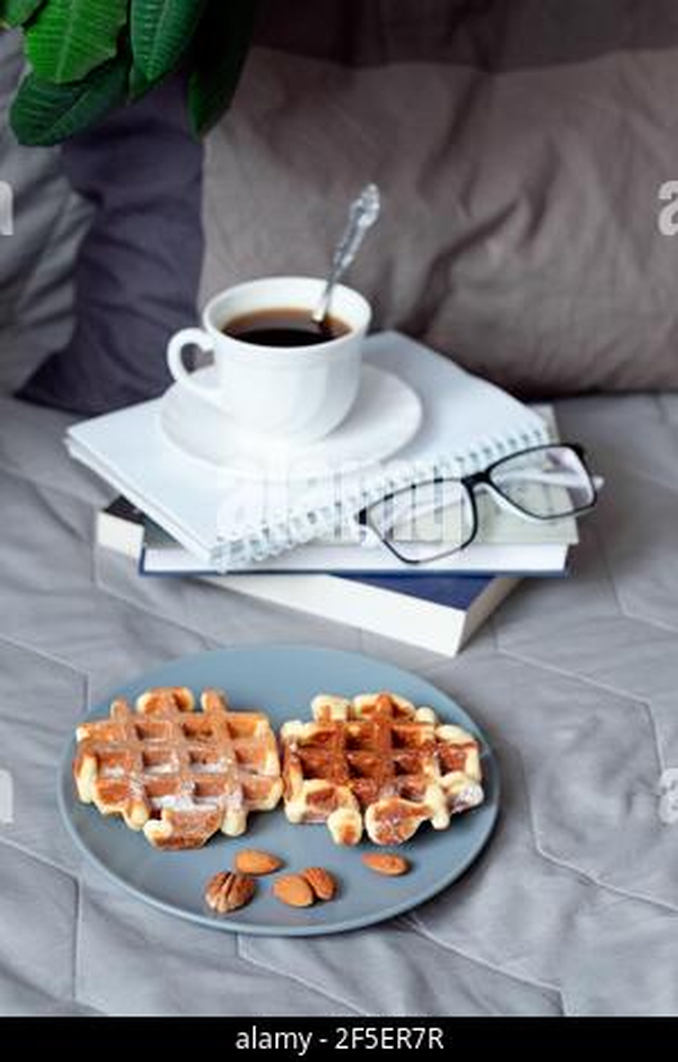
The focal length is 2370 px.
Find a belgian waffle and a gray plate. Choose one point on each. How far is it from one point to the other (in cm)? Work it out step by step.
Belgian waffle: pixel (179, 767), depth ≈ 111.1 cm
Gray plate: pixel (272, 828), depth ≈ 110.5 cm
Offset across the image ≈ 5.2 cm
Depth offset = 111.1 − 110.5 = 0.6 cm
Total distance = √(offset across the image² + depth offset²) = √(5.2² + 0.6²) = 5.2 cm
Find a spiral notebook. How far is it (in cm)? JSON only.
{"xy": [319, 505], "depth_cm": 123.3}
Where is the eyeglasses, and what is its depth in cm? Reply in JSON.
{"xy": [459, 505], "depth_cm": 126.0}
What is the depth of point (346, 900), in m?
1.072
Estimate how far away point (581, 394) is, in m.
1.446
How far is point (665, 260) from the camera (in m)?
1.391
